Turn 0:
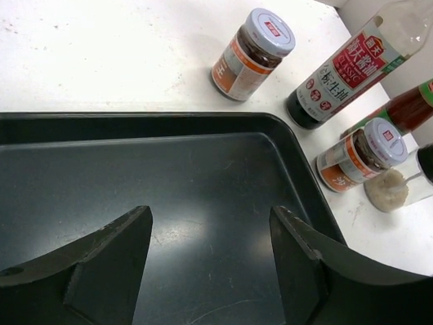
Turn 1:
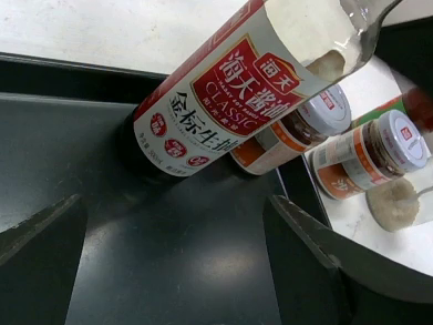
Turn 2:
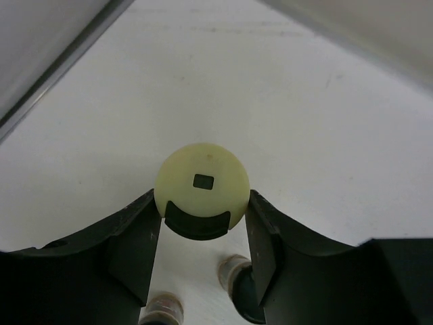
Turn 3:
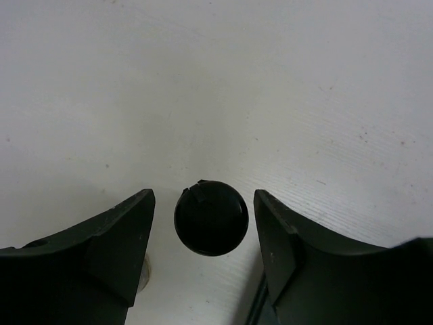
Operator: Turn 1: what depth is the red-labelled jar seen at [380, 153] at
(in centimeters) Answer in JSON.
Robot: {"result_cm": 41.1}
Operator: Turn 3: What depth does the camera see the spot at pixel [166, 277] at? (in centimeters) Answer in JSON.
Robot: {"result_cm": 23.6}
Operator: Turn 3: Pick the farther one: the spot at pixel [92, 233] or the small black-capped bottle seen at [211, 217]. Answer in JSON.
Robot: {"result": "small black-capped bottle seen at [211, 217]"}
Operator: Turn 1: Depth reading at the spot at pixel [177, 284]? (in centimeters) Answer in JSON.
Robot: {"result_cm": 29.7}
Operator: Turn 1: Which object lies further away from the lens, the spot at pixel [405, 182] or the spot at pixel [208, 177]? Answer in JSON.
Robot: {"result": "spot at pixel [405, 182]"}
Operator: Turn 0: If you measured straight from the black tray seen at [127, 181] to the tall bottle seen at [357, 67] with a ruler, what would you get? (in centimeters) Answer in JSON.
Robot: {"result_cm": 29.1}
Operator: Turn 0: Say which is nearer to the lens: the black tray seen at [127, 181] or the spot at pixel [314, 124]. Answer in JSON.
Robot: {"result": "black tray seen at [127, 181]"}
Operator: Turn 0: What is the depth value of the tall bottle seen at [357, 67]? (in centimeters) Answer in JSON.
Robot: {"result_cm": 37.5}
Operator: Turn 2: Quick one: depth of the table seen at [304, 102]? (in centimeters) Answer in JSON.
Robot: {"result_cm": 35.5}
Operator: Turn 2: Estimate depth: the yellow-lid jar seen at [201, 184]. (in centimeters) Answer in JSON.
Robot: {"result_cm": 12.9}
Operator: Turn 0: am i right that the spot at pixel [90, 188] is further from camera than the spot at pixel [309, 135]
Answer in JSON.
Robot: {"result": false}
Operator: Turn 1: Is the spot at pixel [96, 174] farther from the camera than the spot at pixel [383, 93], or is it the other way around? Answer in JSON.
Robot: {"result": "spot at pixel [383, 93]"}
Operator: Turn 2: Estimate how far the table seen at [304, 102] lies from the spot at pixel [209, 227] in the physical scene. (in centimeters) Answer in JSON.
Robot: {"result_cm": 28.7}
